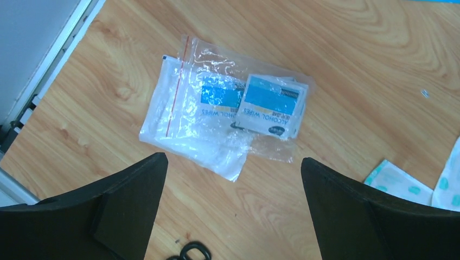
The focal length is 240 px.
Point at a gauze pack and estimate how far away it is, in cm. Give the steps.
Pixel: (388, 179)
Edge pixels: (373, 170), (431, 195)
Size in the image = sqrt((431 - 373)^2 + (195 - 170)^2) = 63 px
Actual size ≈ 6.2 cm
Depth = focal length * actual size / size in the image = 240 * 6.2 / 63 = 23.6 cm
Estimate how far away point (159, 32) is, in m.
0.226
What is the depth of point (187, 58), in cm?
21.9
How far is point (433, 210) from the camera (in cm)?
7.0
